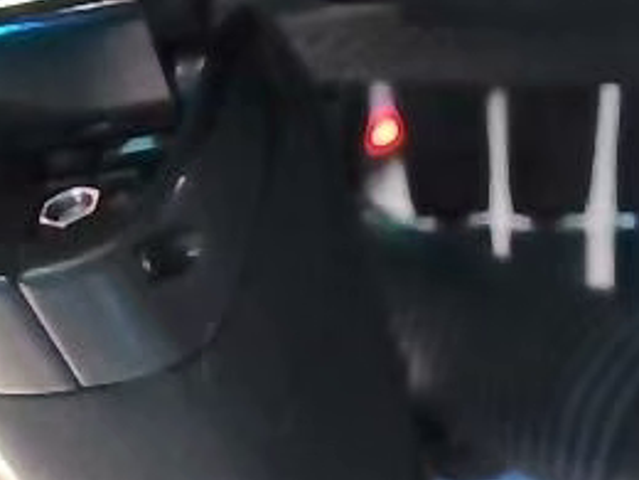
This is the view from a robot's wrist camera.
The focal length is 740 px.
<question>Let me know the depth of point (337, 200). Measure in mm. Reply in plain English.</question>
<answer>In camera coordinates, point (337, 200) has a depth of 73 millimetres.</answer>
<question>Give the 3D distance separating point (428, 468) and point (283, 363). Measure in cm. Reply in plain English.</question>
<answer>Straight-line distance, point (428, 468) to point (283, 363): 4.1 centimetres.</answer>
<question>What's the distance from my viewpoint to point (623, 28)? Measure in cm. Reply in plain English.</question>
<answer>The estimated depth of point (623, 28) from the camera is 6.8 centimetres.</answer>
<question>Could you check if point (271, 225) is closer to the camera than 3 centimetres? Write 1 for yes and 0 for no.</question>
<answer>0</answer>
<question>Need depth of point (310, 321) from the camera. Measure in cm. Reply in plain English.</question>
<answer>In camera coordinates, point (310, 321) has a depth of 6.7 centimetres.</answer>
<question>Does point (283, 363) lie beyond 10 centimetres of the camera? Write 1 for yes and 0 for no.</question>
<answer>0</answer>
